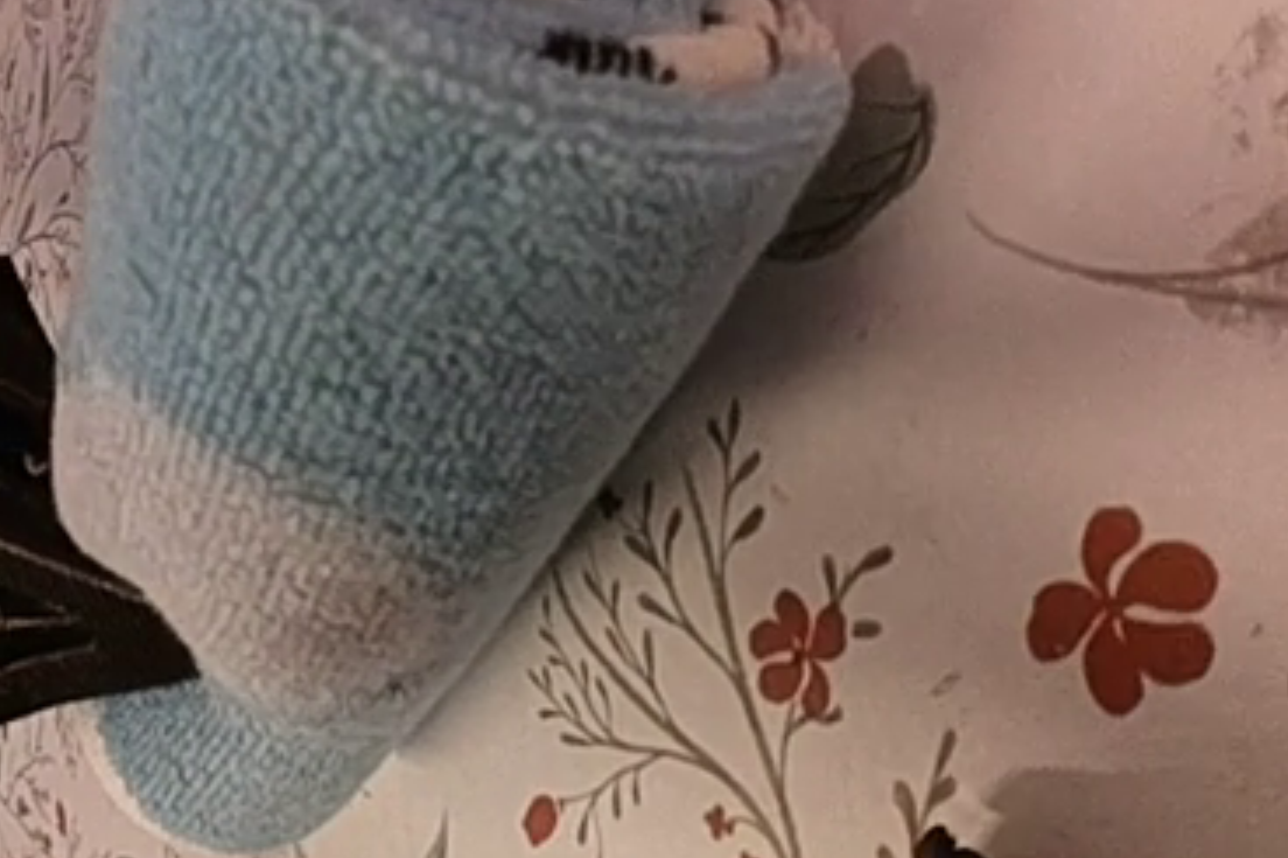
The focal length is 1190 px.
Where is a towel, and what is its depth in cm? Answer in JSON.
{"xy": [463, 120], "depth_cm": 8.1}
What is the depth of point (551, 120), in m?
0.081
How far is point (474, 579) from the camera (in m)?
0.111
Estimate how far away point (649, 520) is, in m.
0.132
